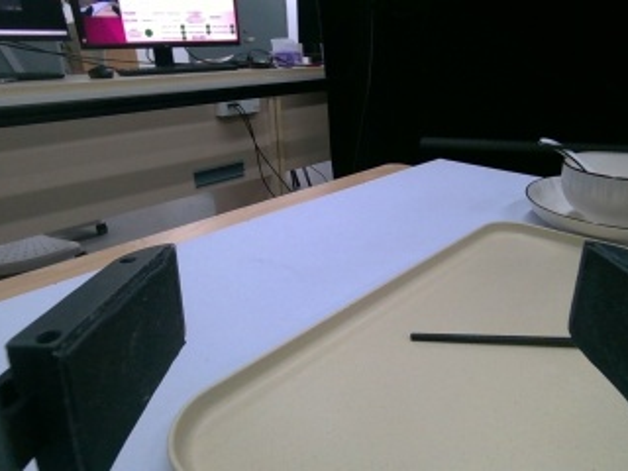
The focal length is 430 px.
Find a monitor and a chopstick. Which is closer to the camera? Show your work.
Monitor: pixel (154, 24), depth ≈ 148.5 cm
Chopstick: pixel (517, 340), depth ≈ 27.0 cm
Comparison: 27.0 < 148.5
Answer: chopstick
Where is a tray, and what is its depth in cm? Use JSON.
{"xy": [358, 399], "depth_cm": 23.1}
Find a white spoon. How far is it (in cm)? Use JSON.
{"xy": [570, 154], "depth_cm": 43.6}
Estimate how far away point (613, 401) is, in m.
0.224
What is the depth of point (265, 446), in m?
0.206
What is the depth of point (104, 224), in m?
1.958
